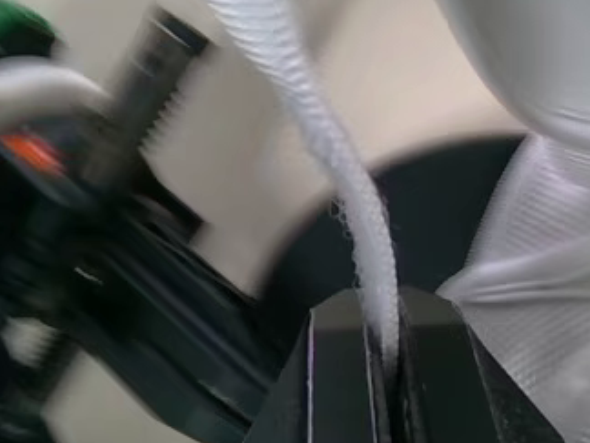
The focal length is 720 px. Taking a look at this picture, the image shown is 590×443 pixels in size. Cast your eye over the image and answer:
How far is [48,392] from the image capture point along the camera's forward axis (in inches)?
7.77

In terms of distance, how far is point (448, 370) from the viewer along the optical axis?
0.07 metres

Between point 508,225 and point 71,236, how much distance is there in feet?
0.32

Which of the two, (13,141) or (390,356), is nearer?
(390,356)

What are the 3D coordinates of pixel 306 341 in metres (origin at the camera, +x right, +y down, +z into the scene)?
(0.001, 0.013, 0.078)

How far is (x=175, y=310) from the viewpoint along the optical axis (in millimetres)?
159

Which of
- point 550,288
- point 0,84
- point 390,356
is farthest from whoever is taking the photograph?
point 0,84

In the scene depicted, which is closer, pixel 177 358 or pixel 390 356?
pixel 390 356

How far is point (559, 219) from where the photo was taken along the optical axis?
0.14 meters

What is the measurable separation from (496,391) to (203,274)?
104 mm

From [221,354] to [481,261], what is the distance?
0.06 m

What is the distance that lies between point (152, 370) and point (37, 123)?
6.6 cm

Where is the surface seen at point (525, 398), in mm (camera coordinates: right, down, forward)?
(24, 18, 71)

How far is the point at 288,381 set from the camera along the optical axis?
74mm

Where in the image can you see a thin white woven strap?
[297, 90]

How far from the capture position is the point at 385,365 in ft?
0.25

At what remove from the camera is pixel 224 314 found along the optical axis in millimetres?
159

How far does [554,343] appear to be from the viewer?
130 mm
